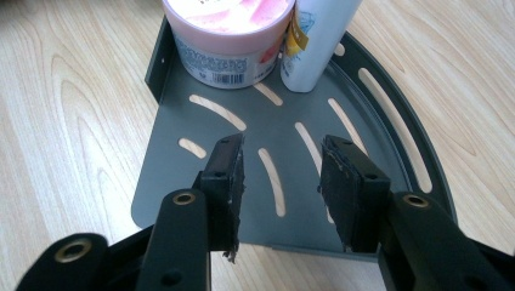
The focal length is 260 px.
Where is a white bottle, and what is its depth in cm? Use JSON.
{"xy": [322, 16], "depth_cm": 15.6}
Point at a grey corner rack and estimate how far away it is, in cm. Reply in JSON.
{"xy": [301, 232], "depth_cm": 20.0}
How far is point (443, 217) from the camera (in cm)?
6.2
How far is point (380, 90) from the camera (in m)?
0.239
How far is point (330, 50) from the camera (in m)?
0.185
